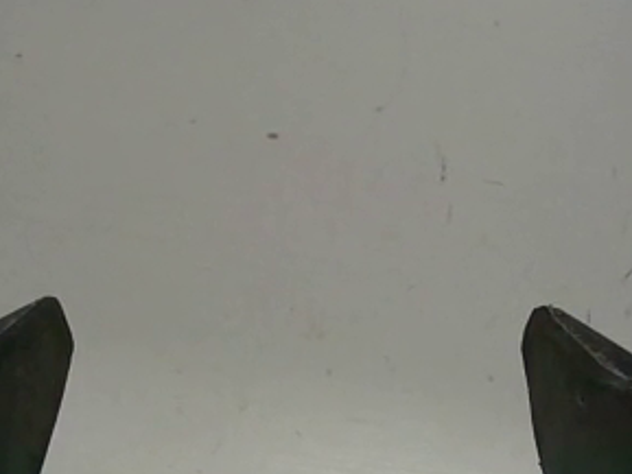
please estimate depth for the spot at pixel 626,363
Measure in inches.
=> Close to 4.5 in.
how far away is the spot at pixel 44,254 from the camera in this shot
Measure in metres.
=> Estimated at 0.496 m.
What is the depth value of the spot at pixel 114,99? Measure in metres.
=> The depth is 0.585 m.
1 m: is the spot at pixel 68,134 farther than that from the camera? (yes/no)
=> no
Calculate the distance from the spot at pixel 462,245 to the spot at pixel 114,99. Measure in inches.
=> Just about 10.2 in.
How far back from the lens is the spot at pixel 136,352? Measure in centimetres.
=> Roughly 45.0 cm.
